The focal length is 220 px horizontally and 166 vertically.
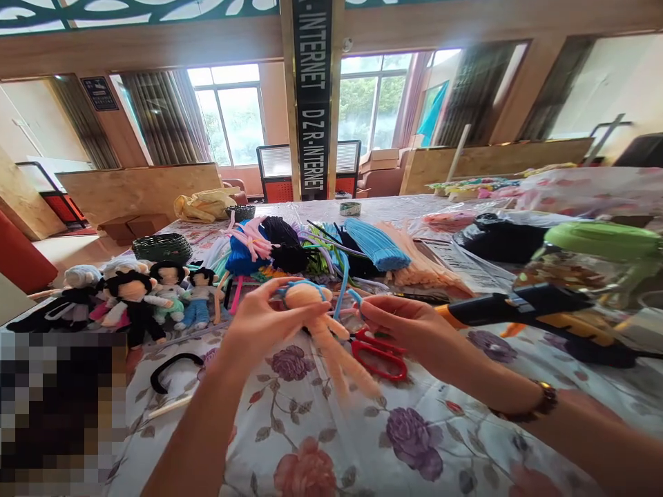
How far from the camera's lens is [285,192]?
2.84 meters

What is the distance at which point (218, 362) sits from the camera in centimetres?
15.4

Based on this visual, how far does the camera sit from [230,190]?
91.9cm

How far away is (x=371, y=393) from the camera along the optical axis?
19.0 centimetres

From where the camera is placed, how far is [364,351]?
28.7 cm

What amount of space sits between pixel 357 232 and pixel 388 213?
45.3cm

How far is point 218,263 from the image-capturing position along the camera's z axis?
442 mm

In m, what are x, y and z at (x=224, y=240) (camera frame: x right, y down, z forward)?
(-0.300, -0.032, 0.573)

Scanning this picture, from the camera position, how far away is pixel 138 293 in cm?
26.5

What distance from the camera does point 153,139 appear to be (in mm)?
1975

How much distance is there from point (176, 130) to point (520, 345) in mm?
3077

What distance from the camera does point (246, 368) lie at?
16.5 centimetres

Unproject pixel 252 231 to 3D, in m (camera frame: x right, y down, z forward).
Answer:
(-0.176, -0.051, 0.467)

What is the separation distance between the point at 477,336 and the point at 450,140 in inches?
111.07

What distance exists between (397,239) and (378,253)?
13.9 centimetres

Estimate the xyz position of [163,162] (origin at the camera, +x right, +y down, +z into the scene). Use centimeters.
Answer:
(-187.1, -130.0, 217.6)
